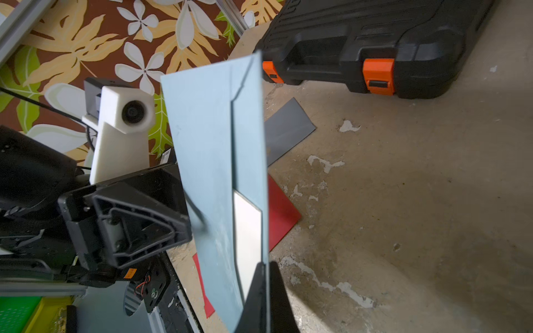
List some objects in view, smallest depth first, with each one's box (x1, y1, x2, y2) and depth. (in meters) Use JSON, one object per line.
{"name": "black tool case", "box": [256, 0, 499, 99], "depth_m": 0.207}
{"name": "floral fabric", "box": [0, 0, 283, 166], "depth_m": 0.566}

